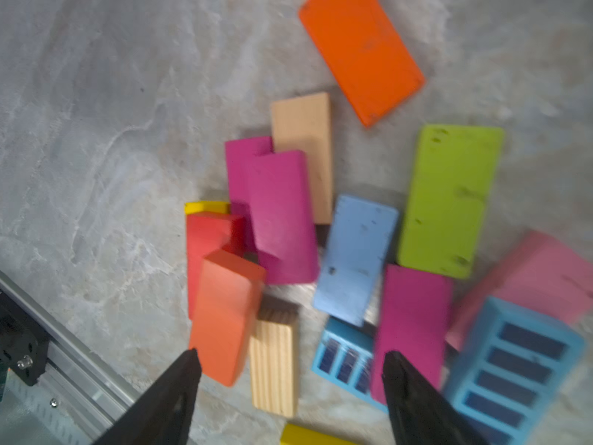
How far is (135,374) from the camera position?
22.1 cm

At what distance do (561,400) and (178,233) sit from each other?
238 millimetres

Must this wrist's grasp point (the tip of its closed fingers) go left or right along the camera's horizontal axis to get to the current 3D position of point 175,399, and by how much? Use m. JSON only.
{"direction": "left", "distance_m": 0.037}

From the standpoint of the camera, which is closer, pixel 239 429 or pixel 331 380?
pixel 331 380

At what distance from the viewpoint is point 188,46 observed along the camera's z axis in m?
0.155

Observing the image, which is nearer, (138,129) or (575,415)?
(575,415)

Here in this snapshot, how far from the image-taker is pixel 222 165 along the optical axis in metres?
0.161

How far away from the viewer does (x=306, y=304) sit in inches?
6.24

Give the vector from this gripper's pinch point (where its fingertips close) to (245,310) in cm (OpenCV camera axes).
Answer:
(-2.5, -1.1, 2.7)

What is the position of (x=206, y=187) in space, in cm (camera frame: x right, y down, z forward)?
(-6.0, -2.2, 16.7)

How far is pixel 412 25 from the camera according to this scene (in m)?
0.119

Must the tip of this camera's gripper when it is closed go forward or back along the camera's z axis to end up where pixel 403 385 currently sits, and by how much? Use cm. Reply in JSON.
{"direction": "back", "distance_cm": 1.7}

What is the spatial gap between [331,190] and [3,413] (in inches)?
16.69

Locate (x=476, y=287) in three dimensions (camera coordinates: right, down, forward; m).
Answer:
(0.090, 0.031, 0.125)

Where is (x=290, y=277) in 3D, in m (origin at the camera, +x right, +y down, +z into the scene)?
(-0.003, 0.026, 0.127)

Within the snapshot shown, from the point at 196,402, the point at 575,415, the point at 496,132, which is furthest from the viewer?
the point at 196,402

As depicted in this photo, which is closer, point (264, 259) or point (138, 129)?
point (264, 259)

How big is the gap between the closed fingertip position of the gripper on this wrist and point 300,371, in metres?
0.084

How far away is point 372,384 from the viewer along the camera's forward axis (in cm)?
12.9

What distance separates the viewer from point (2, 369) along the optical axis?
26.6 cm

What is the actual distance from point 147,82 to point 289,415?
22.5cm

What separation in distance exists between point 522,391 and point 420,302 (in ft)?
0.158

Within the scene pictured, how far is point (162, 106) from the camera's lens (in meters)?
0.167

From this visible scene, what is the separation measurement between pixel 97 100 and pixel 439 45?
0.739ft

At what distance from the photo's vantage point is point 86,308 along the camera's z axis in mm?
228

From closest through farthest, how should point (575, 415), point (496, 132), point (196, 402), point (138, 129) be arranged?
point (496, 132) < point (575, 415) < point (138, 129) < point (196, 402)

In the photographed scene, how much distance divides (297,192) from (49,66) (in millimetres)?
231
